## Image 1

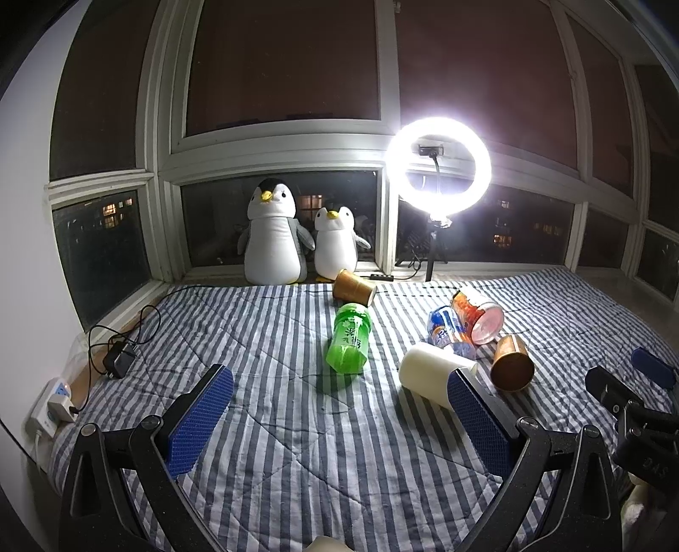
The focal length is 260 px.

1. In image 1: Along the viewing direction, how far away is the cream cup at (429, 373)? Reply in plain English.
The depth is 31.4 centimeters.
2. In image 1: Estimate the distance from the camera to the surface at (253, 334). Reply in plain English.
Close to 48.3 centimeters.
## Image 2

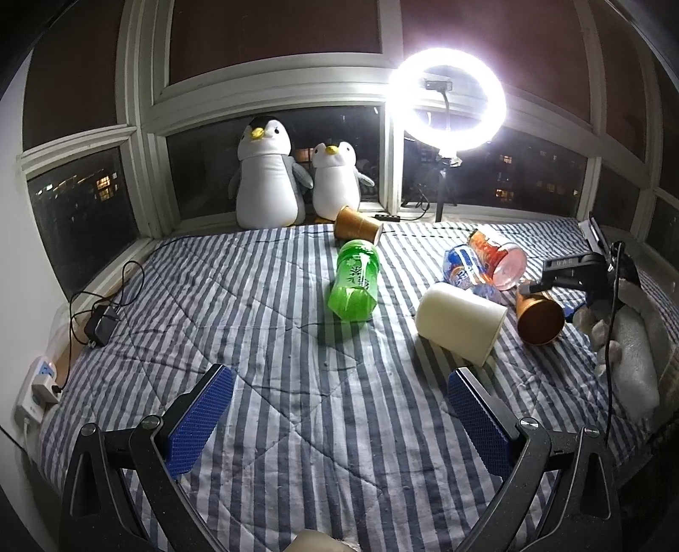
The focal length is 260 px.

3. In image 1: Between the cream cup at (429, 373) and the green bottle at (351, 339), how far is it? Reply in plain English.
Somewhere around 12.5 centimeters.
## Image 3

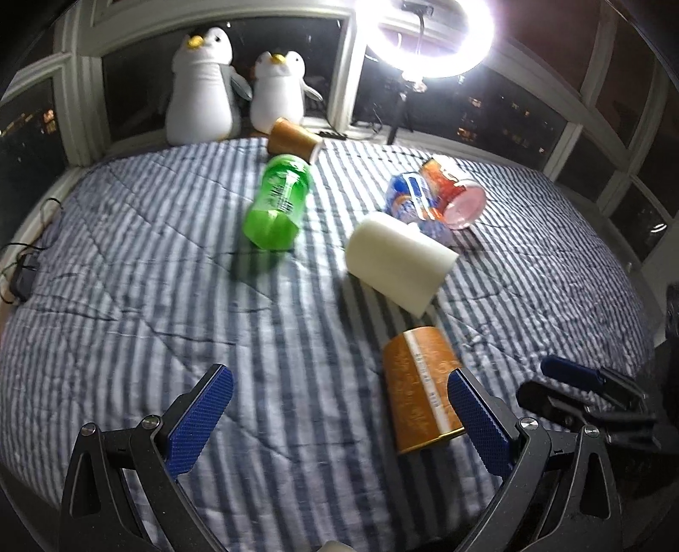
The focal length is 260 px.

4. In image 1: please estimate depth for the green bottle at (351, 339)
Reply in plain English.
38.0 centimeters from the camera.
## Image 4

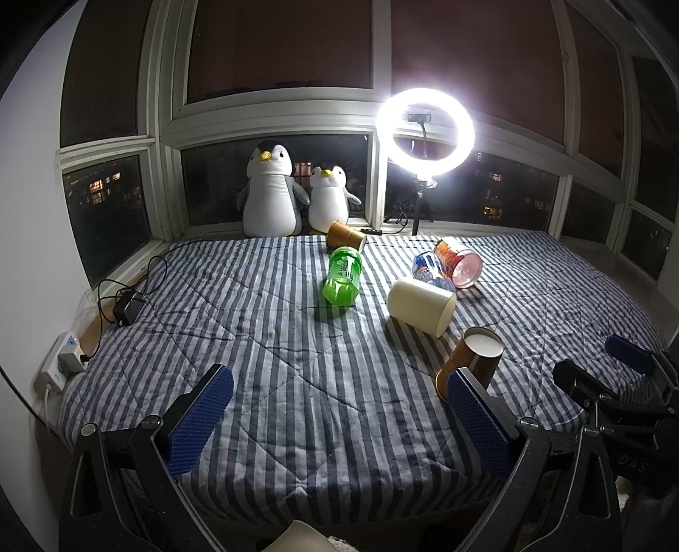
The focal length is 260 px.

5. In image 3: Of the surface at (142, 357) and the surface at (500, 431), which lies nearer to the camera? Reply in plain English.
Going with the surface at (500, 431).
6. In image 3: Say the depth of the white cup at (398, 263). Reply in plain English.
22.3 centimeters.
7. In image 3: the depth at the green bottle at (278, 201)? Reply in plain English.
It's about 24.9 centimeters away.
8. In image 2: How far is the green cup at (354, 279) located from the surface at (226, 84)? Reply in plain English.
approx 59.9 centimeters
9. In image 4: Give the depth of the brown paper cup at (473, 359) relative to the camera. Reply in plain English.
About 24.7 centimeters from the camera.
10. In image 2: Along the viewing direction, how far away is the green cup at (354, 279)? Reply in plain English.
I'd say 32.5 centimeters.
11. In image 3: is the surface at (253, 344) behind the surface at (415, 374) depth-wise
Yes
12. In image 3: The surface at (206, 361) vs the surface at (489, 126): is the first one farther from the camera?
No
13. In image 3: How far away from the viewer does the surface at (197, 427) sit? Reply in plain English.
Somewhere near 7.6 centimeters.
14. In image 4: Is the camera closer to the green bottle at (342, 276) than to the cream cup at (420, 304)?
No
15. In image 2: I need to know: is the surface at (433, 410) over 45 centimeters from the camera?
No
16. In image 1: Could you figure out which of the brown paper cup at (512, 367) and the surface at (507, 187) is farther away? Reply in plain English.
That's the surface at (507, 187).
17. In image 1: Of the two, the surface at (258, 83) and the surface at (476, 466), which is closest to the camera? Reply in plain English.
The surface at (476, 466), by the look of it.
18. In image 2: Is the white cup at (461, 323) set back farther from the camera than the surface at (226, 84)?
No
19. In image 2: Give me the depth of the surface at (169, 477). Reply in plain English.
Estimated at 4.4 centimeters.
